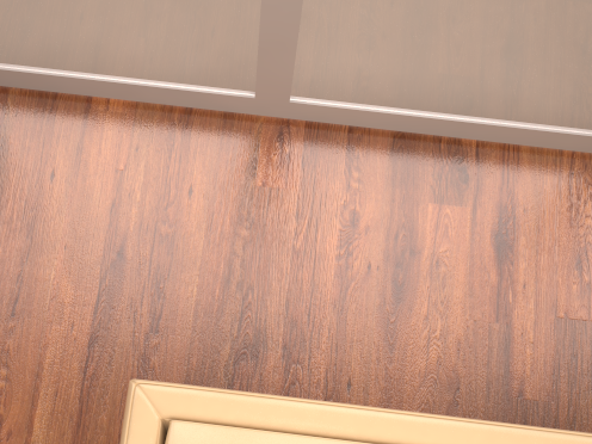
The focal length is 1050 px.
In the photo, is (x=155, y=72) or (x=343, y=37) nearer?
(x=343, y=37)

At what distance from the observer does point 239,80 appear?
116 inches

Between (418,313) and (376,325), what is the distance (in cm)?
12

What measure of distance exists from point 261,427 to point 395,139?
135 cm

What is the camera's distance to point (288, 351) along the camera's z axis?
9.40 feet

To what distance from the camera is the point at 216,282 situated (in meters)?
2.92

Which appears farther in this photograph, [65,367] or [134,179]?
[134,179]

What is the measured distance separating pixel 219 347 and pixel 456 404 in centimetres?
66

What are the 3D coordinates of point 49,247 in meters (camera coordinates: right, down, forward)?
(-0.69, 0.07, 2.93)

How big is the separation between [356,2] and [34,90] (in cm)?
107

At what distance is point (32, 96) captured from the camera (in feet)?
10.2

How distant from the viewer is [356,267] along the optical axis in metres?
2.97

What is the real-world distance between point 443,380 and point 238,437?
1047 mm

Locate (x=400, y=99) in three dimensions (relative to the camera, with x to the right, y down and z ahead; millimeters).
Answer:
(284, -332, 2952)

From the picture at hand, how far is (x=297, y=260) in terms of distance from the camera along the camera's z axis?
9.73 feet

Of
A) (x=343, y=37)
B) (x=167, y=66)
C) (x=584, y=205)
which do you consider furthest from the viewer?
(x=584, y=205)

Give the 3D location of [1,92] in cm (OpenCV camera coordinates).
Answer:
(-87, -38, 309)

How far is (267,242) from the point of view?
298 cm

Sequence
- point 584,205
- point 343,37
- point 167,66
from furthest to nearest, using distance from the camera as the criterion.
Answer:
point 584,205 → point 167,66 → point 343,37

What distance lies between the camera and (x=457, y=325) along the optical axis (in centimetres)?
293

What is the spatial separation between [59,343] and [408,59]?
1193mm

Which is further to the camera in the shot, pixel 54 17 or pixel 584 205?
pixel 584 205

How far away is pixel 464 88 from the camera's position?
113 inches
